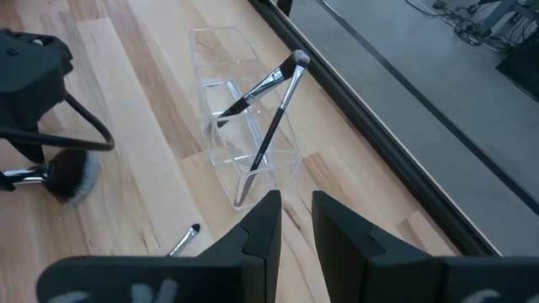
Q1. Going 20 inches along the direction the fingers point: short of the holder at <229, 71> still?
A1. no

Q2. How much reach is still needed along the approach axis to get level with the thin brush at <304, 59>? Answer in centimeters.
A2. approx. 15.4 centimeters

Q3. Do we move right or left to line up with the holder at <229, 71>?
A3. left

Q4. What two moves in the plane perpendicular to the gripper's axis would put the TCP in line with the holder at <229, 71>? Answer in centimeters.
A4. 6.6 centimeters to the left / 3.0 centimeters up

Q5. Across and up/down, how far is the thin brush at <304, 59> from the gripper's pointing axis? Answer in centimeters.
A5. 1.9 centimeters to the right / 4.9 centimeters up

